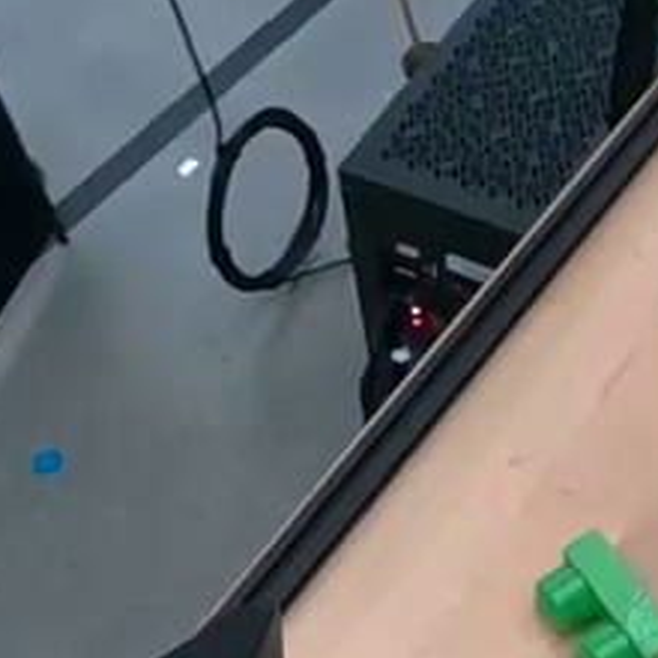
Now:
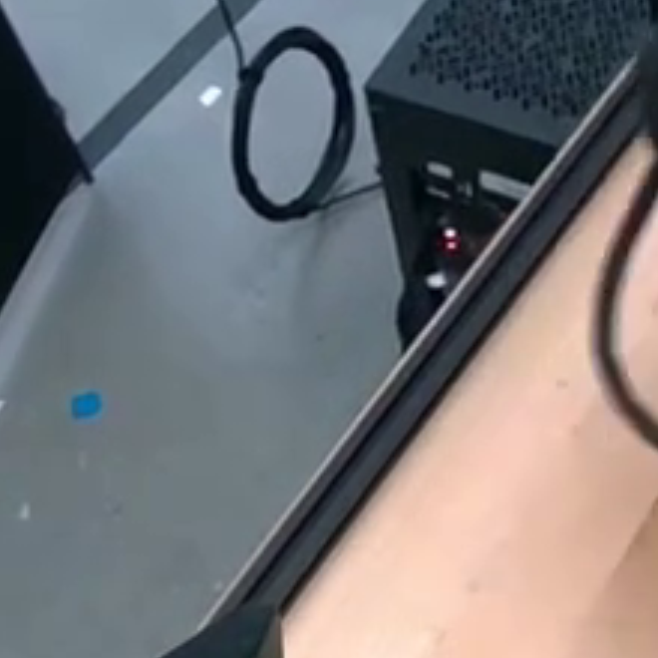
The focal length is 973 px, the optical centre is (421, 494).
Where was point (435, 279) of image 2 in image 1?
[399, 354]
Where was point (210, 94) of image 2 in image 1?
[188, 166]
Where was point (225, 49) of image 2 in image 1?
[205, 124]
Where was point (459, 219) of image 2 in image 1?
[424, 298]
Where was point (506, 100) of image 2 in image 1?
[473, 188]
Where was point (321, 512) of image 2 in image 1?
[277, 574]
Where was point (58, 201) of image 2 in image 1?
[32, 261]
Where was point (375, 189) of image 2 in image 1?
[344, 265]
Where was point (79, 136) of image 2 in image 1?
[56, 199]
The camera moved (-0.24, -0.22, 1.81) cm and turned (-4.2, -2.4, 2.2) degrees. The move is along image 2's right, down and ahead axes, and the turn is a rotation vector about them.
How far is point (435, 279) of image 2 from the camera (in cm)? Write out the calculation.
Same point in image 1: (399, 354)
Lens distortion: small
With the camera's turn undone = (399, 354) rotated by (4.2, 2.4, -2.2) degrees = (433, 281)
Parallax in x = 433 - 435 = -2 px, too small to triangulate
Depth ~ 114.5 cm
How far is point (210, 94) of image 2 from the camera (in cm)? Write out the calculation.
Same point in image 1: (188, 166)
Lens distortion: small
With the camera's turn undone = (188, 166) rotated by (4.2, 2.4, -2.2) degrees = (211, 97)
Parallax in y = 97 - 94 = 3 px, too small to triangulate
Depth ~ 176.2 cm
